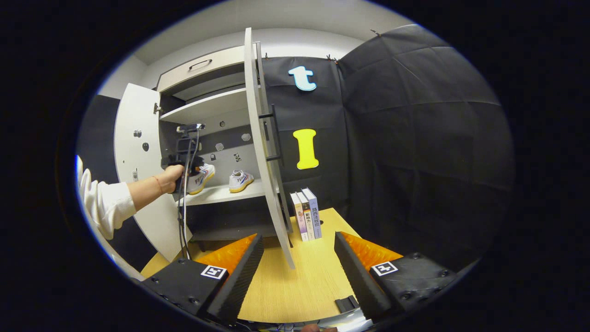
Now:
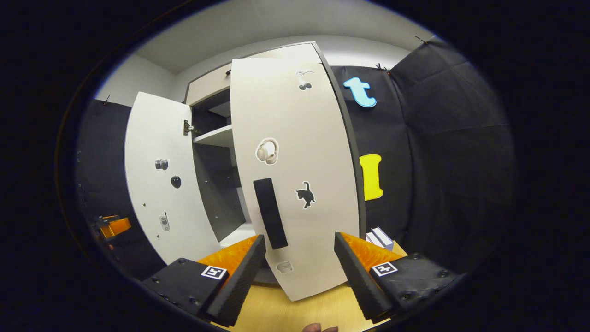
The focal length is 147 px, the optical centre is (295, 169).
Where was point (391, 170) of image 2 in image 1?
[326, 143]
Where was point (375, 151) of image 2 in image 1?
[310, 127]
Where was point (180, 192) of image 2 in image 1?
[148, 154]
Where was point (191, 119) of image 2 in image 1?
[160, 102]
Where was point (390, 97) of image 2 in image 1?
[332, 82]
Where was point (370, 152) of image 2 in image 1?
[304, 127]
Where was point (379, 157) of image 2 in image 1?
[313, 132]
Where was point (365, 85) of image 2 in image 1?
[308, 72]
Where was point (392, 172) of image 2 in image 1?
[328, 145]
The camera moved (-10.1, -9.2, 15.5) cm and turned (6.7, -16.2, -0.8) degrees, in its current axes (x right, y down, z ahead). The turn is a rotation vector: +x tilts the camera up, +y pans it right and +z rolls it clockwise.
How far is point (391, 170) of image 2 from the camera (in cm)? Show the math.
Same point in image 1: (326, 143)
Lens distortion: too large to triangulate
Depth ≈ 77.5 cm
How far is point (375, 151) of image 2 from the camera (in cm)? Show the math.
Same point in image 1: (310, 127)
Lens distortion: too large to triangulate
Depth ≈ 77.7 cm
